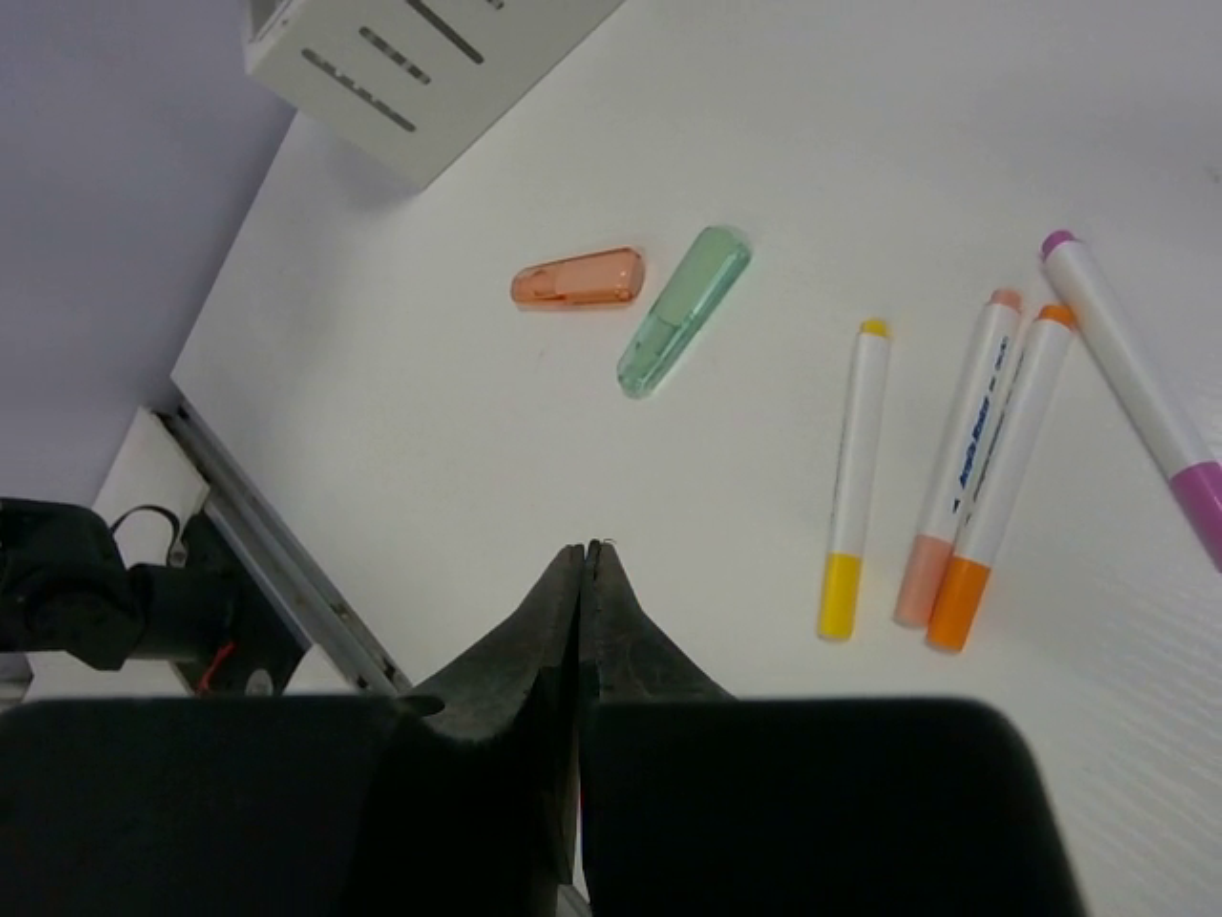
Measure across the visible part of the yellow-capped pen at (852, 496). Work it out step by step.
Actual size: about 12.3 cm
Edge pixels: (833, 639), (876, 319)
Size in pixels = sqrt((876 - 833)^2 + (639 - 319)^2) = 323 px
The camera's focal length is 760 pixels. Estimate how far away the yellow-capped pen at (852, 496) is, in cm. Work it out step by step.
Depth = focal length * actual size / size in pixels = 760 * 12.3 / 323 = 28.9 cm
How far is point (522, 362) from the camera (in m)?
0.413
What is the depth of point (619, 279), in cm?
36.8
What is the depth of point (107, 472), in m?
0.707
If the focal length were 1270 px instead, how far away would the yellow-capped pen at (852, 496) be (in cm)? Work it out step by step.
Depth = focal length * actual size / size in pixels = 1270 * 12.3 / 323 = 48.4 cm
